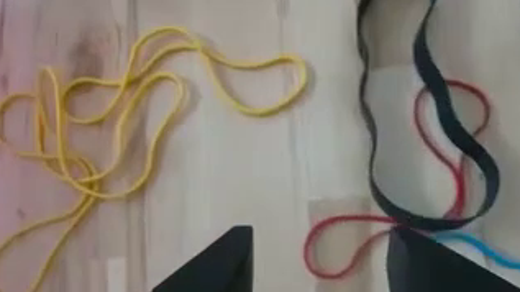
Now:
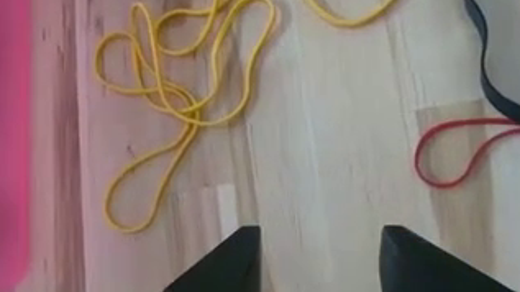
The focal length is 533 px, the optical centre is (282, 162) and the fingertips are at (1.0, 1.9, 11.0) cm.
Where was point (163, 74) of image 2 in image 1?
[65, 141]
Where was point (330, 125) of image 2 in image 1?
[227, 208]
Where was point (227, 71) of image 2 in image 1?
[131, 145]
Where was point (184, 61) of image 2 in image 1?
[88, 130]
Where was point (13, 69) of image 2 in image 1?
out of view
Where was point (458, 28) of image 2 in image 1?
[352, 128]
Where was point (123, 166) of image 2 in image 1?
[12, 231]
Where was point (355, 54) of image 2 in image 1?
[256, 142]
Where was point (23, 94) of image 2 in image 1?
out of view
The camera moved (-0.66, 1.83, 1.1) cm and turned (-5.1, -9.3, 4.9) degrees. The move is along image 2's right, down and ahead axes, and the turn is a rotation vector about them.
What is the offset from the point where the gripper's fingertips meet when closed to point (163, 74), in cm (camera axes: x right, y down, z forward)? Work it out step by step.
Same point in image 1: (65, 141)
Lens distortion: small
Corrected for the turn = (65, 141) rotated by (5.1, 9.3, -4.9) degrees = (156, 110)
Disparity in y = 110 - 74 = 36 px
Pixels from centre = 110 - 162 = -52 px
Depth = (focal length · move down - pixels from centre · move ahead) / disparity = (533 · 1.83 - (-52) · 1.1) / 36 = (975.39 - (-57.2)) / 36 = 1032.59 / 36 = 28.7 cm
Right of the camera = (x - centre x) · depth / focal length = (163 - 282) · 28.7 / 533 = -6.4 cm
Down from the camera = (y - centre y) · depth / focal length = (74 - 162) · 28.7 / 533 = -4.7 cm
Offset = (right, down, depth) - fingertips = (-6.4, -4.7, 28.7) - (1.0, 1.9, 11.0) = (-7.4, -6.6, 17.7) cm
Between the fingers? no
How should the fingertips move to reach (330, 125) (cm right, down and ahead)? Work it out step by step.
Same point in image 1: (227, 208)
Lens distortion: small
Corrected for the turn = (227, 208) rotated by (5.1, 9.3, -4.9) degrees = (316, 161)
Disparity in y = 161 - 125 = 36 px
Pixels from centre = 161 - 162 = -1 px
Depth = (focal length · move down - pixels from centre · move ahead) / disparity = (533 · 1.83 - (-1) · 1.1) / 36 = (975.39 - (-1.1)) / 36 = 976.49 / 36 = 27.1 cm
Right of the camera = (x - centre x) · depth / focal length = (330 - 282) · 27.1 / 533 = 2.4 cm
Down from the camera = (y - centre y) · depth / focal length = (125 - 162) · 27.1 / 533 = -1.9 cm
Offset = (right, down, depth) - fingertips = (2.4, -1.9, 27.1) - (1.0, 1.9, 11.0) = (1.4, -3.8, 16.1) cm
Between the fingers? no
